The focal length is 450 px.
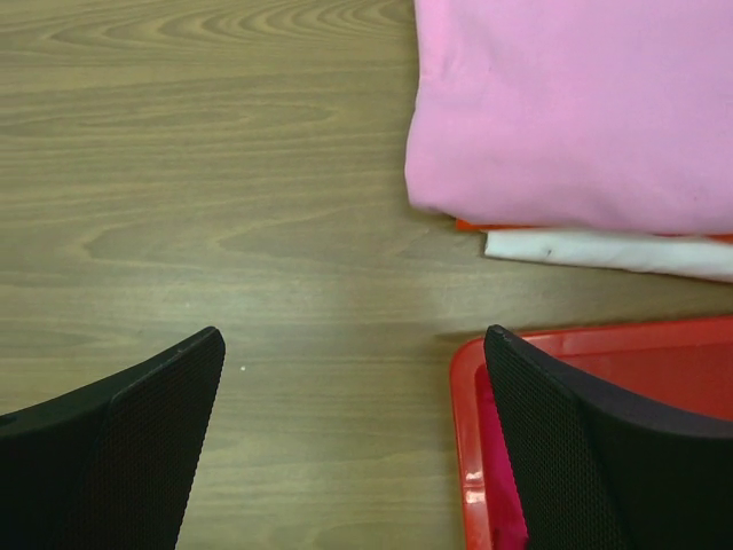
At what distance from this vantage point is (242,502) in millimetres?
319

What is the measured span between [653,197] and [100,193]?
37.3 centimetres

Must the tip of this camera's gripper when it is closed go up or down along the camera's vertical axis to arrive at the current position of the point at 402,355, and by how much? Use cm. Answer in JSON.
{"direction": "down", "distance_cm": 3.5}

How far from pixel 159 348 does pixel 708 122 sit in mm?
366

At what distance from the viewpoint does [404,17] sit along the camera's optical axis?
33.2 centimetres

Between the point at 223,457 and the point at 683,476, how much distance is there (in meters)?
0.32

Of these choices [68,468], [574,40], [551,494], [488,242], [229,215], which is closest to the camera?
[68,468]

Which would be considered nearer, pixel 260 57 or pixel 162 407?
pixel 162 407

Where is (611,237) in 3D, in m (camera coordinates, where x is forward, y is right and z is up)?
(0.280, 0.151, 0.025)

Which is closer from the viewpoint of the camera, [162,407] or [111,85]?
[162,407]

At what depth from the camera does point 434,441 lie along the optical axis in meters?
0.31

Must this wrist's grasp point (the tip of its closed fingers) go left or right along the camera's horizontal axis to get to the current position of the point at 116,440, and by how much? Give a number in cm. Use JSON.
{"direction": "left", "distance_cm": 4.4}

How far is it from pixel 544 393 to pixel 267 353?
253 millimetres

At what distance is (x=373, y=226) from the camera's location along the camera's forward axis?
32.4 cm

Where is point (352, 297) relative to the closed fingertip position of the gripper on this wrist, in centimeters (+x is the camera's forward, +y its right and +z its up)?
(17.3, -0.6, 0.5)

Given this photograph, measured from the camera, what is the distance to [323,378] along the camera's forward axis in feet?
1.05

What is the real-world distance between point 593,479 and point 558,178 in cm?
19.4

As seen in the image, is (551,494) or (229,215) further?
(229,215)

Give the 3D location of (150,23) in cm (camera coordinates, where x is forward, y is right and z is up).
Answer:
(35.0, -17.3, 20.0)

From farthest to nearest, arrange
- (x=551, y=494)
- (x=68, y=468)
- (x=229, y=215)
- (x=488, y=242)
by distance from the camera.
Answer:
1. (x=229, y=215)
2. (x=488, y=242)
3. (x=551, y=494)
4. (x=68, y=468)

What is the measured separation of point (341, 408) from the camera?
0.32m

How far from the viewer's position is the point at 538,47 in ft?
0.81

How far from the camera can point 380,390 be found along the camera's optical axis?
315 mm

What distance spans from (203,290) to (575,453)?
297 millimetres

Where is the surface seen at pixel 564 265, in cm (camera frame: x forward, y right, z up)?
(30.4, 13.2, 0.8)

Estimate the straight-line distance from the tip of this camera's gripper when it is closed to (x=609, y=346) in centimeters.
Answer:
15.4

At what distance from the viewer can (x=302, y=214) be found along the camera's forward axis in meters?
0.33
